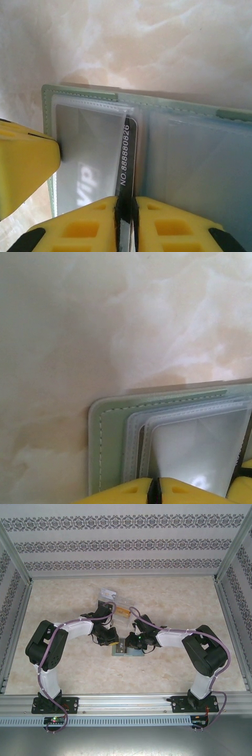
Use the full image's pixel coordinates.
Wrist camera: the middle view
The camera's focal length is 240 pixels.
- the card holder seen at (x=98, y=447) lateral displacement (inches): 0.8 left
